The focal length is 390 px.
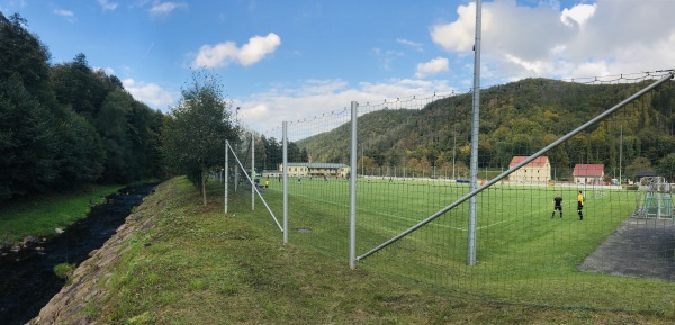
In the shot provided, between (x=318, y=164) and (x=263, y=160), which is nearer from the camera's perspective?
(x=318, y=164)

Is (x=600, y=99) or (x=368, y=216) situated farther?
(x=368, y=216)

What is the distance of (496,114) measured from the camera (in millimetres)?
7922

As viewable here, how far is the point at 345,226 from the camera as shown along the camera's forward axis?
15.4m

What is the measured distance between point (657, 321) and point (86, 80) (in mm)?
76396

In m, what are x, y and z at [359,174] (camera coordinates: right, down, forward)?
(0.49, 0.27, 8.62)

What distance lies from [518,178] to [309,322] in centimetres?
429

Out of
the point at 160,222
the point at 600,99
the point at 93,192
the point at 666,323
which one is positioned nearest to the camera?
the point at 666,323

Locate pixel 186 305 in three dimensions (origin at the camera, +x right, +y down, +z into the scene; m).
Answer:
(-2.57, 2.43, 6.62)

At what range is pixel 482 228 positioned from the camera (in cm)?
1897

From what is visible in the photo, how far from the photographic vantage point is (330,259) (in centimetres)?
920

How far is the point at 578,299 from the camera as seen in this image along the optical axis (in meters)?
5.98

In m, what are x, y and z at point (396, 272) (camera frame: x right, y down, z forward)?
(1.29, 2.40, 8.47)

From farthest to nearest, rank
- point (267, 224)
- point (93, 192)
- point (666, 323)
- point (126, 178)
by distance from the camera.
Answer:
point (126, 178)
point (93, 192)
point (267, 224)
point (666, 323)

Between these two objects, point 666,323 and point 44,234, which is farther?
point 44,234

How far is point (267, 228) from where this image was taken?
13352mm

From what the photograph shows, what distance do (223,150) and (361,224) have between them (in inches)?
361

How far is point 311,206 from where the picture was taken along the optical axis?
18.6m

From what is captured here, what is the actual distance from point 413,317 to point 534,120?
3.69 m

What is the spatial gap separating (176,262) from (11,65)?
3747cm

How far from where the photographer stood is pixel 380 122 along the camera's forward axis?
316 inches

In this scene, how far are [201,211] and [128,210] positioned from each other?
1770 centimetres

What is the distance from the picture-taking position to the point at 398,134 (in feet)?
26.9
